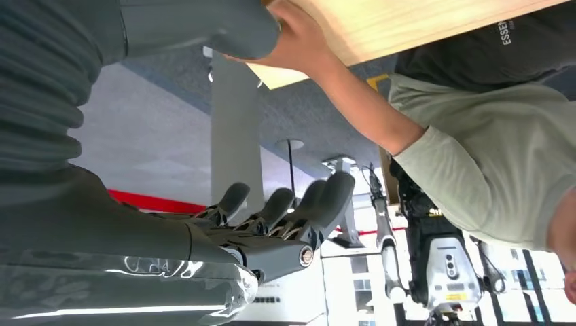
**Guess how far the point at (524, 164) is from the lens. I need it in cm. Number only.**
55.6

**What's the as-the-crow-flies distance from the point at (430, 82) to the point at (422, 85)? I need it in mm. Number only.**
23

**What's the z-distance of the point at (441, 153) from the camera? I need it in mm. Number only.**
539

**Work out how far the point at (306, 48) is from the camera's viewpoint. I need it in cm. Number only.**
42.0

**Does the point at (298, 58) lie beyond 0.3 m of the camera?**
yes

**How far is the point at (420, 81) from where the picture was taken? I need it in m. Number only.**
0.799

